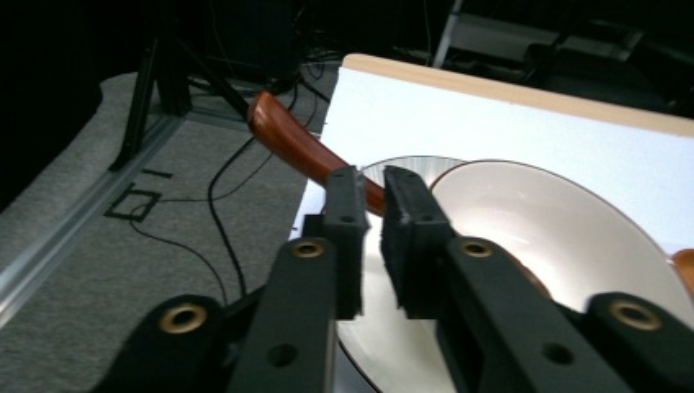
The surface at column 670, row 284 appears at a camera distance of 6 in.
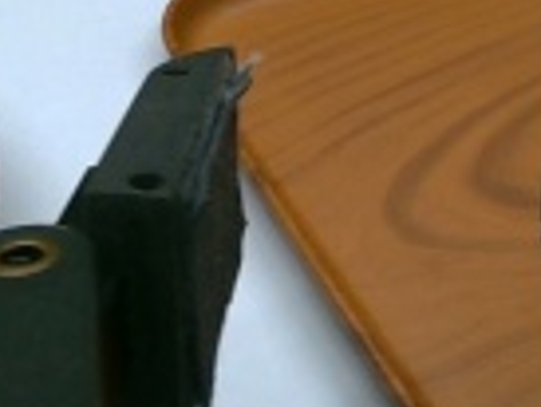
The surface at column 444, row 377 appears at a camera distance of 7 in.
